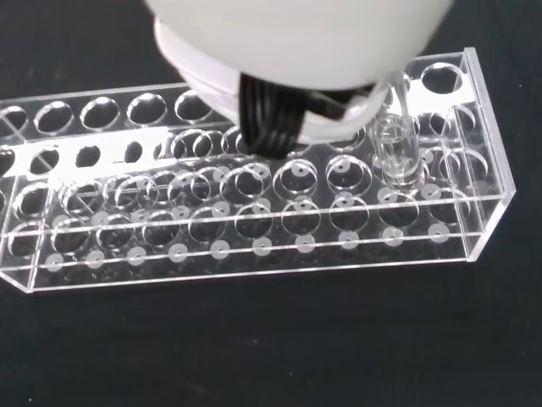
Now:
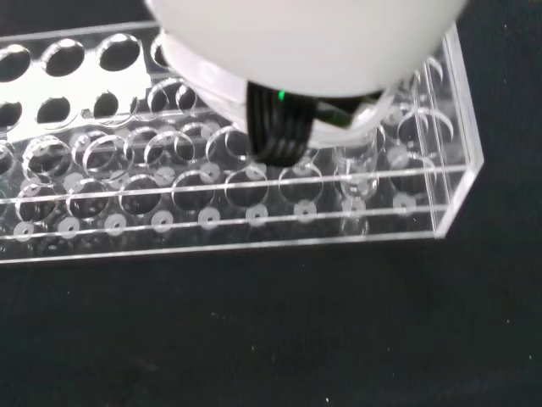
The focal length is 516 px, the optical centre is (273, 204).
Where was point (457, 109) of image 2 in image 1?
[490, 149]
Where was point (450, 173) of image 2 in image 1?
[482, 202]
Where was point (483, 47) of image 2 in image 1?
[506, 91]
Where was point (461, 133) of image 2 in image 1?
[494, 169]
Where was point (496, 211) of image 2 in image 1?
[522, 239]
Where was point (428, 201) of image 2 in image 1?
[460, 229]
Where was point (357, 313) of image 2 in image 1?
[397, 330]
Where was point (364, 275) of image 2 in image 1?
[402, 296]
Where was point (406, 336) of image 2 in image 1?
[443, 352]
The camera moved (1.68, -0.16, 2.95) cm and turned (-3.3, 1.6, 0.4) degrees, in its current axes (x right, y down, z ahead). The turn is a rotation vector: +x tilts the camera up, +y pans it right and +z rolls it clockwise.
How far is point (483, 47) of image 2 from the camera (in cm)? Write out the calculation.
In image 1: (506, 91)
Lens distortion: small
With the camera's turn undone = (506, 91) rotated by (3.3, -1.6, -0.4) degrees = (491, 59)
Parallax in y = 59 - 47 = 12 px
Pixels from centre = 59 - 204 = -145 px
Depth = (focal length * move down - pixels from centre * move ahead) / parallax = (516 * (-0.16) - (-145) * 2.95) / 12 = (-82.56 - (-427.75)) / 12 = 345.19 / 12 = 28.8 cm
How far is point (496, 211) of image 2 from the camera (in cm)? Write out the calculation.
In image 1: (522, 239)
Lens distortion: small
With the camera's turn undone = (522, 239) rotated by (3.3, -1.6, -0.4) degrees = (504, 207)
Parallax in x = 504 - 496 = 8 px, too small to triangulate
Estimated depth ≈ 25.0 cm
